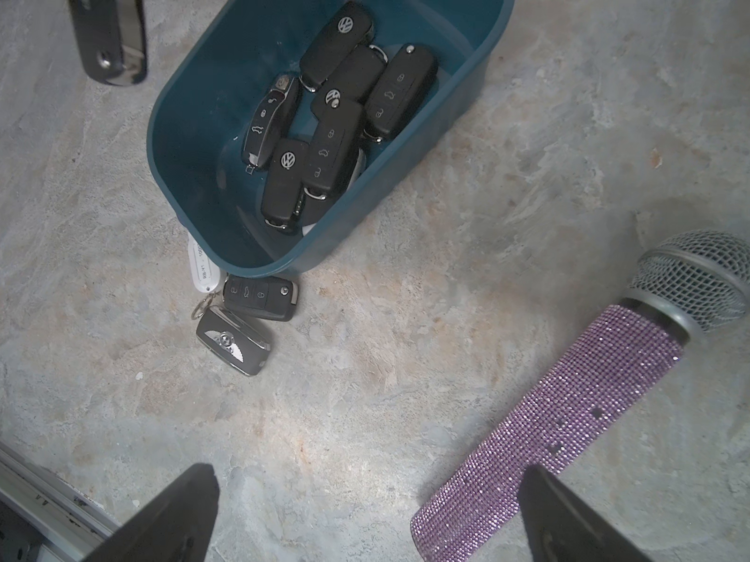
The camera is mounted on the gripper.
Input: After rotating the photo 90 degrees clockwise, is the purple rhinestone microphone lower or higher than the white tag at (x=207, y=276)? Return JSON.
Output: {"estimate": "lower"}
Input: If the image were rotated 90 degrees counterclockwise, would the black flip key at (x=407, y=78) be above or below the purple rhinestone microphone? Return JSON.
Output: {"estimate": "below"}
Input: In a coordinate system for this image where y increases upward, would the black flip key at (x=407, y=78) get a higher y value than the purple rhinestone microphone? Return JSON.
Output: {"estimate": "yes"}
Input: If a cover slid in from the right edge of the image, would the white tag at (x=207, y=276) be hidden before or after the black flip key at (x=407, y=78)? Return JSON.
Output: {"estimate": "after"}
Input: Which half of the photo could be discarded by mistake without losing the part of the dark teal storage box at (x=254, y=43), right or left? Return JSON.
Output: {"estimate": "right"}
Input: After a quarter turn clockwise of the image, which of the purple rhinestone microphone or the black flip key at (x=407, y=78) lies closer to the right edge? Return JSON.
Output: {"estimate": "the black flip key"}
